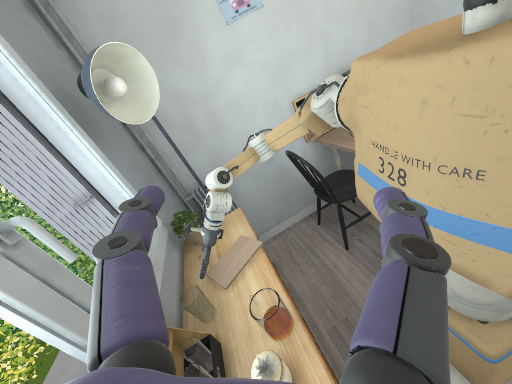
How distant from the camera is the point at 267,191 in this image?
2.062 m

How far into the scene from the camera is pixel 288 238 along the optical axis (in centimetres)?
215.4

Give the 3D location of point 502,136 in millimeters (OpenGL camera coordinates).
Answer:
(244, 55, -210)

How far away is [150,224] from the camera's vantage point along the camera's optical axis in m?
0.107

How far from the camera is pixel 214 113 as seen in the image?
1.668 meters

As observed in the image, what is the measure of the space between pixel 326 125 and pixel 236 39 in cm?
139.1

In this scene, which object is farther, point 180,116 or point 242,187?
point 242,187

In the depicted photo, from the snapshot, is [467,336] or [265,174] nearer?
[467,336]

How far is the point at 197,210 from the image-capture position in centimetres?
192.1

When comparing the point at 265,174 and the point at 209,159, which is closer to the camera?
the point at 209,159

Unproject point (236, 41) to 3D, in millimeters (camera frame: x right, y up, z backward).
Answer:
(-141, 1090, -1537)

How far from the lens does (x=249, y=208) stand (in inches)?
81.57

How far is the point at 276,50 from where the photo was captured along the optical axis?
163.5cm

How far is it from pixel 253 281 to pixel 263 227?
1357 mm

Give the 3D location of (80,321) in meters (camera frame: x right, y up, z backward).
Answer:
(-0.348, -0.257, -0.421)

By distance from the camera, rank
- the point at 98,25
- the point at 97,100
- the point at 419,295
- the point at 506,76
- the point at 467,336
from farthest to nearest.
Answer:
the point at 98,25 → the point at 97,100 → the point at 467,336 → the point at 506,76 → the point at 419,295

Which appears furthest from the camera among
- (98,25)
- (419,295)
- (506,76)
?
(98,25)

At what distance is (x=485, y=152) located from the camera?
0.225m

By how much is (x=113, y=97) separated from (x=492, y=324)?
4.718 feet

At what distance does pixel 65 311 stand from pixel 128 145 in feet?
4.021

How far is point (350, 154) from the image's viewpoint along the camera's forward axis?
7.191 ft

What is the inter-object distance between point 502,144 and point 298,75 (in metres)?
1.793

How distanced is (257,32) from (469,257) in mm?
1809
